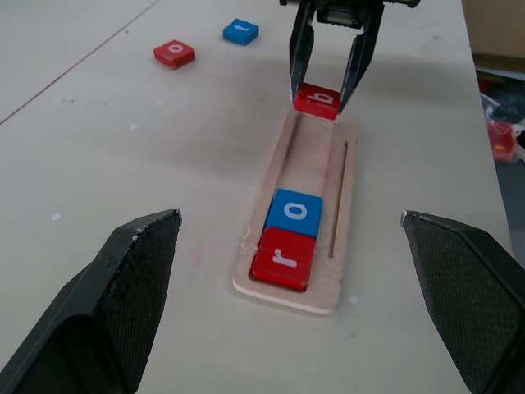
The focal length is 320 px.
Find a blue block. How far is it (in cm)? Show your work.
Pixel: (296, 211)
Edges: (271, 206), (320, 218)
Apparent span = √((320 - 271)² + (218 - 206)²) = 50 px
Physical span ≈ 3.1 cm
Distance = focal length · physical span / apparent span = 320 · 3.1 / 50 = 19.8 cm
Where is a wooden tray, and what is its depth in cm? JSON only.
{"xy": [312, 160], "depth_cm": 23.0}
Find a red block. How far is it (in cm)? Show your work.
Pixel: (314, 100)
Edges: (296, 95), (339, 107)
Apparent span = √((339 - 296)² + (107 - 95)²) = 45 px
Physical span ≈ 3.2 cm
Distance = focal length · physical span / apparent span = 320 · 3.2 / 45 = 22.8 cm
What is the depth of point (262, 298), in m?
0.169
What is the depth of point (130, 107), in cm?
26.0
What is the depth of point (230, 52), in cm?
32.4
